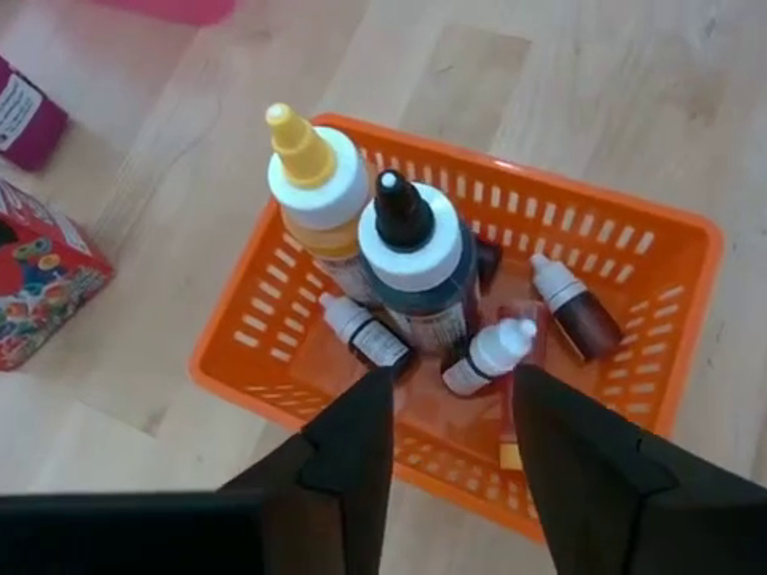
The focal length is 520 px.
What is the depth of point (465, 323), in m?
0.180
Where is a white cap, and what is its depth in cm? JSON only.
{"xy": [502, 344], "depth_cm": 18.1}
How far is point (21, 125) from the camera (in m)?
0.267
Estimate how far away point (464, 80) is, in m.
0.262
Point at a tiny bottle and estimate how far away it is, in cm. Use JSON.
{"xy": [587, 325], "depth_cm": 20.0}
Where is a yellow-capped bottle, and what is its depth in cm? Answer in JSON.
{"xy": [318, 178], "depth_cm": 14.1}
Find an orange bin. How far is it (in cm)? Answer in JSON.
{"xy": [641, 248], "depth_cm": 19.3}
